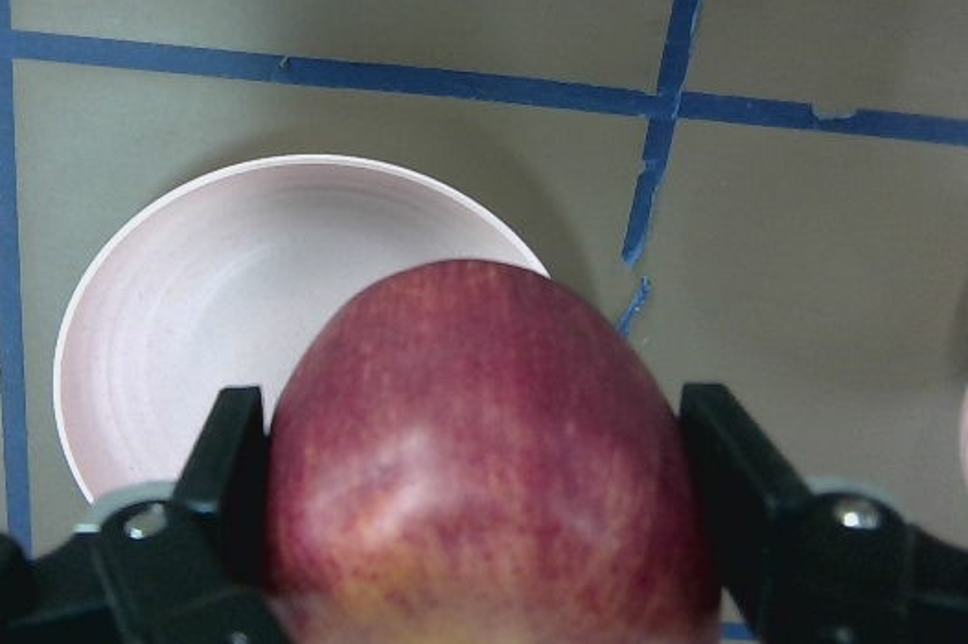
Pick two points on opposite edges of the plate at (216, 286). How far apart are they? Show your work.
Physical span: about 16.4 cm
Edges: (54, 400), (444, 184)
Span in pixels = sqrt((444 - 54)^2 + (400 - 184)^2) = 446 px
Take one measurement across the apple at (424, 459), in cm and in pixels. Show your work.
Physical span: about 6.1 cm
Edges: (271, 459), (685, 459)
Span in pixels = 685 - 271 = 414 px
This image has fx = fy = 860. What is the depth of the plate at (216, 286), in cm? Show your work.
Depth = focal length * physical span / span in pixels = 860 * 16.4 / 446 = 31.6 cm
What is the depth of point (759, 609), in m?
0.113
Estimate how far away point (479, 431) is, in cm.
11.1
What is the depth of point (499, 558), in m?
0.104
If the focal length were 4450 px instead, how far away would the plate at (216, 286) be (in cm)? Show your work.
Depth = focal length * physical span / span in pixels = 4450 * 16.4 / 446 = 163.6 cm
